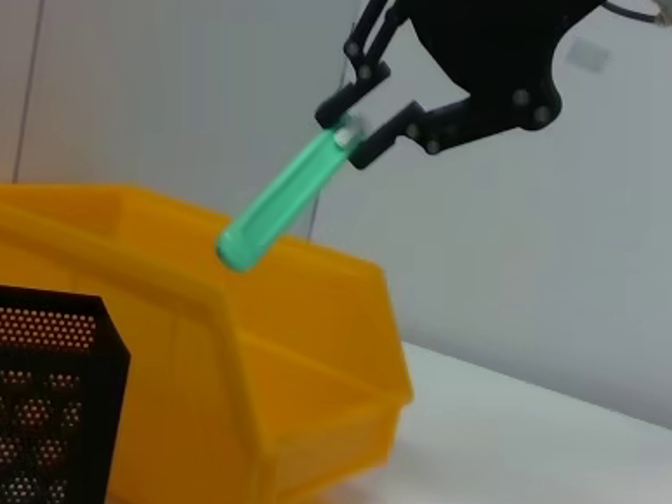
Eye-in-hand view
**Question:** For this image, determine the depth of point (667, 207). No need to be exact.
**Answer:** 0.85 m

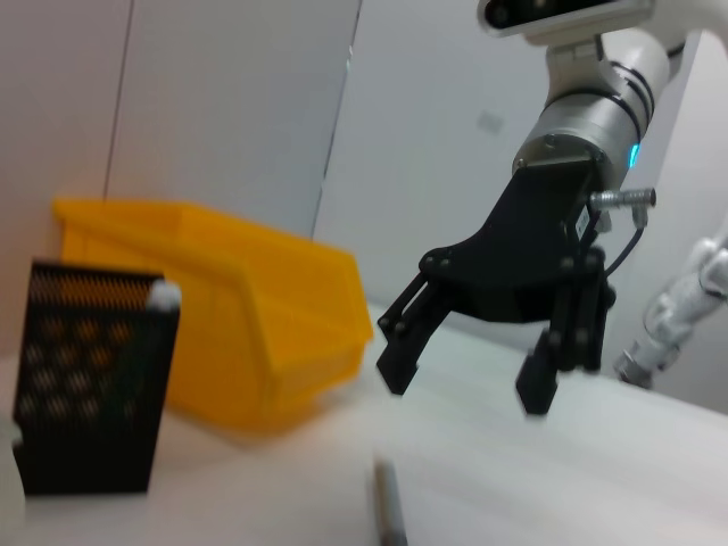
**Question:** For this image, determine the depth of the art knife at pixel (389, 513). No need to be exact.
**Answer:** 0.39 m

